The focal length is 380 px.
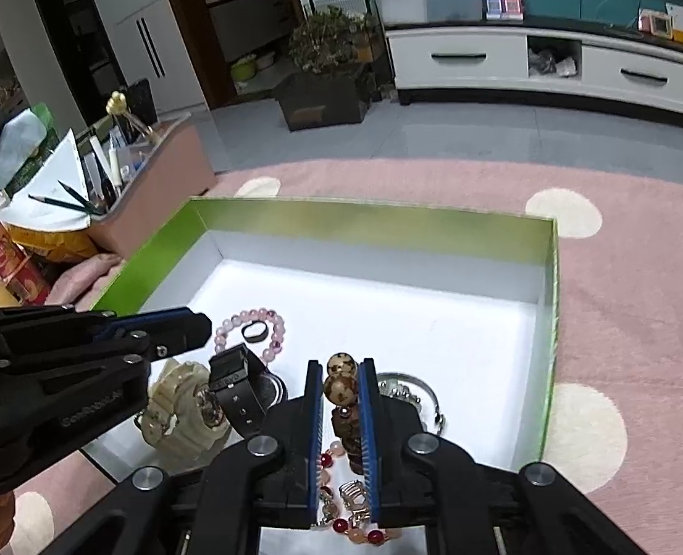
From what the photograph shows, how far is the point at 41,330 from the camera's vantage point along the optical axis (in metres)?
0.13

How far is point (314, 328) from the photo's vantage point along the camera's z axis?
0.869 feet

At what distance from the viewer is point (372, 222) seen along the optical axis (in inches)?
9.44

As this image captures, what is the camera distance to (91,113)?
299.6cm

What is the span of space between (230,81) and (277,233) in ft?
9.02

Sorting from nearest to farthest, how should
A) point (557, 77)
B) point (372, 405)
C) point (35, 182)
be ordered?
point (372, 405)
point (35, 182)
point (557, 77)

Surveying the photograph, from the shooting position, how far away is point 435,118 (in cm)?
149.4

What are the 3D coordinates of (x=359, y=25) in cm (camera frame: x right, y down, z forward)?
(8.3, -119.6, 152.0)

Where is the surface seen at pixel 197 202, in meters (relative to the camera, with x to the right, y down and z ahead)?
(-0.120, -0.063, 0.297)

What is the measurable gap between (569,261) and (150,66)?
9.874 ft

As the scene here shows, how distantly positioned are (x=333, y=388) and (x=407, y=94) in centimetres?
175.5

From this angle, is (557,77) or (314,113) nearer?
(557,77)

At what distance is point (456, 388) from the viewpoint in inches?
8.18

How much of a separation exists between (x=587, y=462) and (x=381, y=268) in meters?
0.18

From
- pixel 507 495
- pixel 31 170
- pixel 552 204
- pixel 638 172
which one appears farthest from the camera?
pixel 638 172

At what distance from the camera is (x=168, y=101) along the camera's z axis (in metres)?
2.48

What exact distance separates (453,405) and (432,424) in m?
0.02

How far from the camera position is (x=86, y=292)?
373 millimetres

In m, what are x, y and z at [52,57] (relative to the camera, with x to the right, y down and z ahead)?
(-2.752, -2.078, 2.351)

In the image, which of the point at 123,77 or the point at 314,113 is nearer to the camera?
the point at 314,113

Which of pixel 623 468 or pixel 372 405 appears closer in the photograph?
pixel 372 405

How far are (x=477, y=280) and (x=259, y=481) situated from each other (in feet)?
0.66

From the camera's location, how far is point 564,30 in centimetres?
109.0
